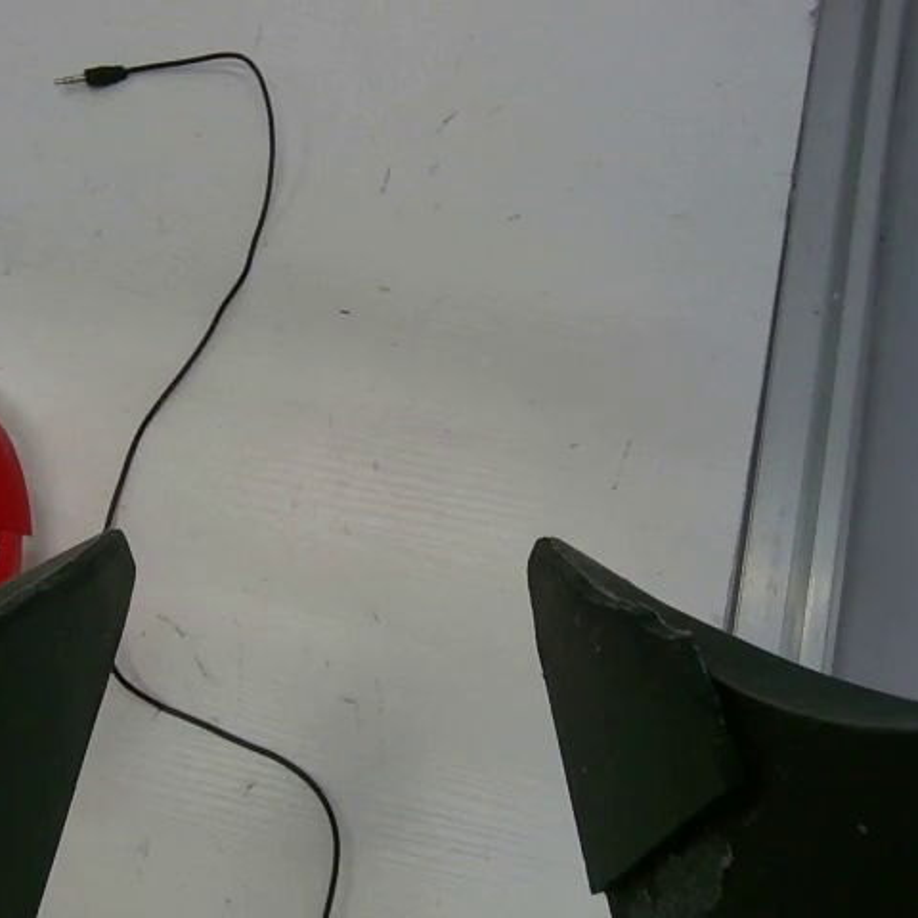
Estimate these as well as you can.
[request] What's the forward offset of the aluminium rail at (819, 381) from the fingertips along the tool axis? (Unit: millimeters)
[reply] 163 millimeters.
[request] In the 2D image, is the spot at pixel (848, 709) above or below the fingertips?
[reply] Below.
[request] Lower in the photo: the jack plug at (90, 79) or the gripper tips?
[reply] The gripper tips.
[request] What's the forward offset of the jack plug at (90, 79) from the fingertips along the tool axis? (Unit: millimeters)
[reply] 302 millimeters.
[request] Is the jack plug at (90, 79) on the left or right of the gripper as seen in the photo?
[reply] Left.
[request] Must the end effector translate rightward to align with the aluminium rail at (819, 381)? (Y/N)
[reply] Y.
